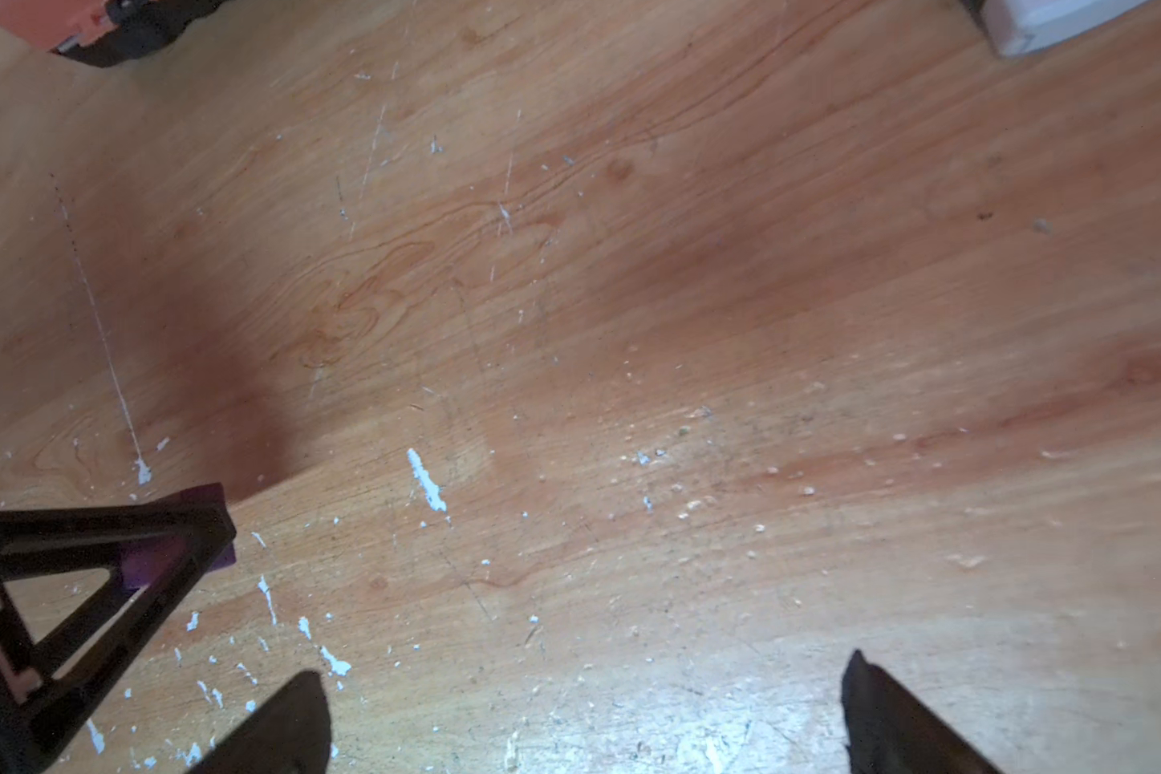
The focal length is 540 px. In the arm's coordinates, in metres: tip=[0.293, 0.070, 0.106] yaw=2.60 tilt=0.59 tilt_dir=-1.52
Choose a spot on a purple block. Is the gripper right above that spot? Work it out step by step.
Purple block: pixel (145, 570)
Going straight down, the gripper lands at: (689, 556)
Gap right in the image ≈ -0.177 m
Gap up in the image ≈ -0.007 m
Image right, in the arm's axes = (cos(yaw), sin(yaw)) = (cos(2.60), sin(2.60)) = (-0.857, 0.516)
Image up, in the arm's axes = (-sin(yaw), cos(yaw)) = (-0.516, -0.857)
Move = gap right × image right + gap up × image up = -0.177 × (-0.857, 0.516) + (-0.007) × (-0.516, -0.857) = (0.155, -0.085) m
Goal = tip + move = (0.293, 0.070) + (0.155, -0.085) = (0.448, -0.015) m
Distance to move = √(0.155² + (-0.085)²) = 0.177 m
Lined up (within 0.02 m)? 0.177 ≥ 0.02, so no
